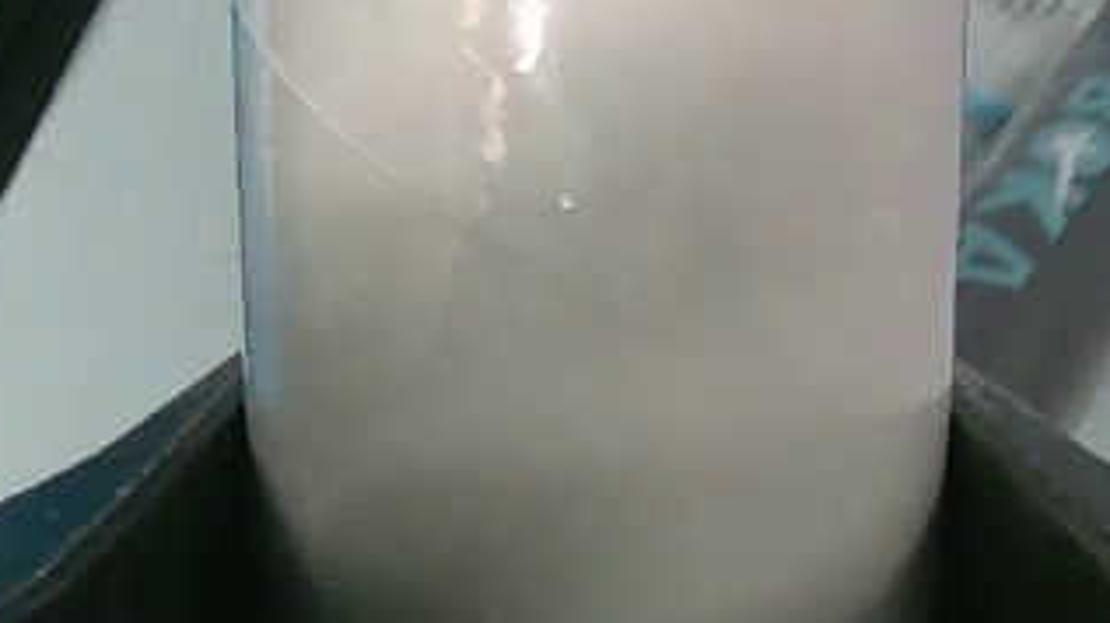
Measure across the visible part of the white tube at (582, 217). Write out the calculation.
Actual span: about 5.6 cm
Opposite edges: (243, 217), (954, 217)
Span in pixels = 954 - 243 = 711 px
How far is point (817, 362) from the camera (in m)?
0.10
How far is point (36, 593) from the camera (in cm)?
8.3
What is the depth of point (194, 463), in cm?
10.9
